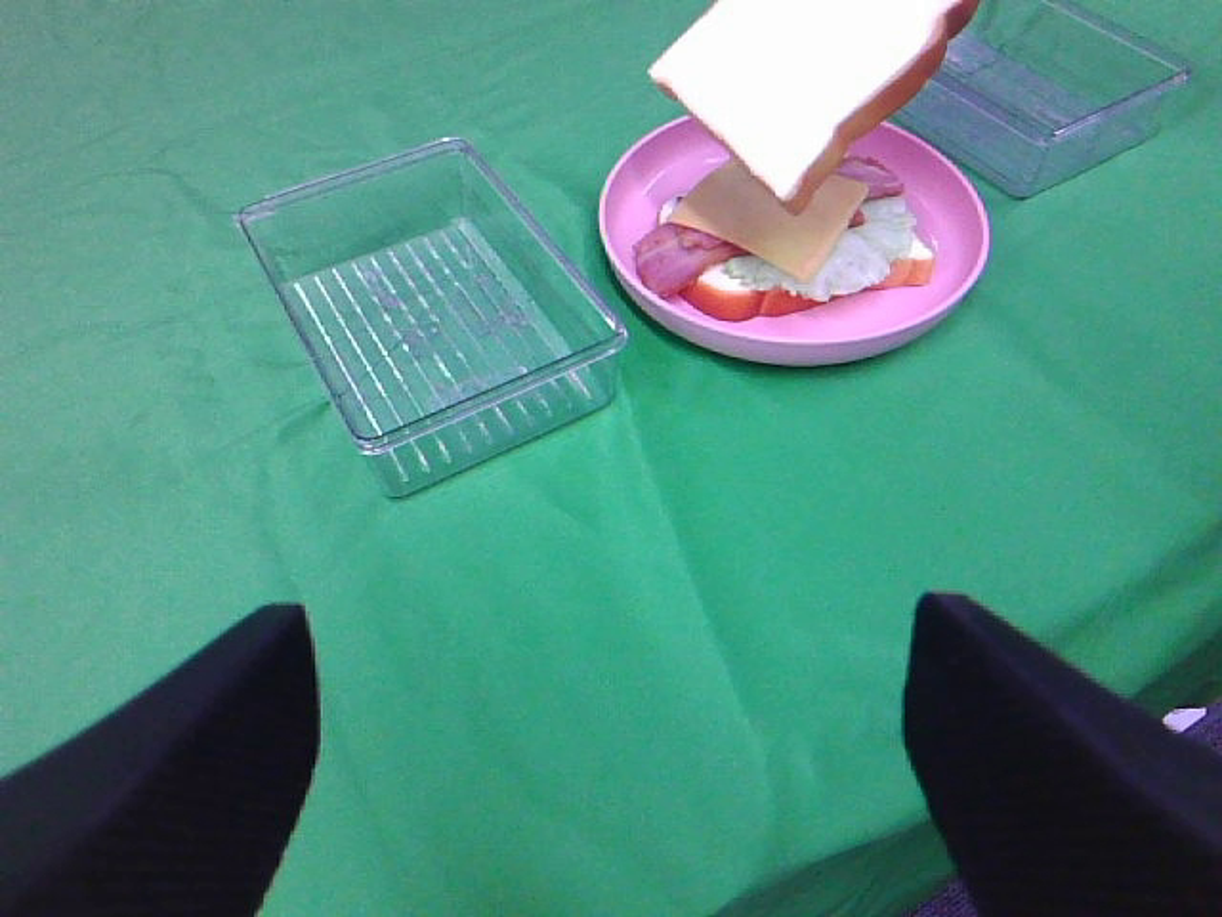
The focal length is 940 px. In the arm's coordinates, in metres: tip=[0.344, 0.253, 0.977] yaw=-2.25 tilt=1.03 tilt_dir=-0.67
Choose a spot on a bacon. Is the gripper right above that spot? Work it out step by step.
Bacon: at (676, 253)
Going straight down, the gripper lands: below the picture
Error right in the picture ≈ 0.039 m
Error up in the picture ≈ 0.335 m
Picture right, in the arm's axes = (cos(yaw), sin(yaw)) = (cos(-2.25), sin(-2.25)) = (-0.628, -0.778)
Picture up, in the arm's axes = (-sin(yaw), cos(yaw)) = (0.778, -0.628)
Move = error right × picture right + error up × picture up = 0.039 × (-0.628, -0.778) + 0.335 × (0.778, -0.628) = (0.236, -0.241) m
Goal = tip + move = (0.344, 0.253) + (0.236, -0.241) = (0.580, 0.012) m
Length of the move = √(0.236² + (-0.241)²) = 0.337 m
Lined up (within 0.02 m)? 0.337 ≥ 0.02, so no
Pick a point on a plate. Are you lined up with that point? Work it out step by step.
Plate: at (860, 325)
Going straight down, the gripper lands: below the picture
Error right in the picture ≈ 0.135 m
Error up in the picture ≈ 0.296 m
Picture right, in the arm's axes = (cos(yaw), sin(yaw)) = (cos(-2.25), sin(-2.25)) = (-0.628, -0.778)
Picture up, in the arm's axes = (-sin(yaw), cos(yaw)) = (0.778, -0.628)
Move = error right × picture right + error up × picture up = 0.135 × (-0.628, -0.778) + 0.296 × (0.778, -0.628) = (0.146, -0.291) m
Goal = tip + move = (0.344, 0.253) + (0.146, -0.291) = (0.490, -0.038) m
Length of the move = √(0.146² + (-0.291)²) = 0.326 m
Lined up (within 0.02 m)? 0.326 ≥ 0.02, so no
